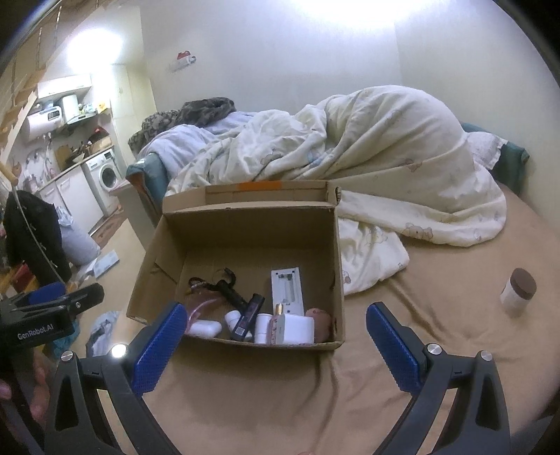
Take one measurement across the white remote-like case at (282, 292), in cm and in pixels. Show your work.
Actual size ~ 4.5 cm
Endpoints: (271, 294), (301, 291)
Size in the image = sqrt((301 - 271)**2 + (294 - 291)**2) = 30 px
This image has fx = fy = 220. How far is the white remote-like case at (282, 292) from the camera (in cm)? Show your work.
Depth = focal length * actual size / size in the image = 220 * 4.5 / 30 = 33.0 cm
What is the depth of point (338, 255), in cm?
25.2
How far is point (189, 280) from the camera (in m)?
0.365
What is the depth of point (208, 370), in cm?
25.6
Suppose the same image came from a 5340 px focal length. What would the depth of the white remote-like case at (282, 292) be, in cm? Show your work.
Depth = focal length * actual size / size in the image = 5340 * 4.5 / 30 = 801.0 cm
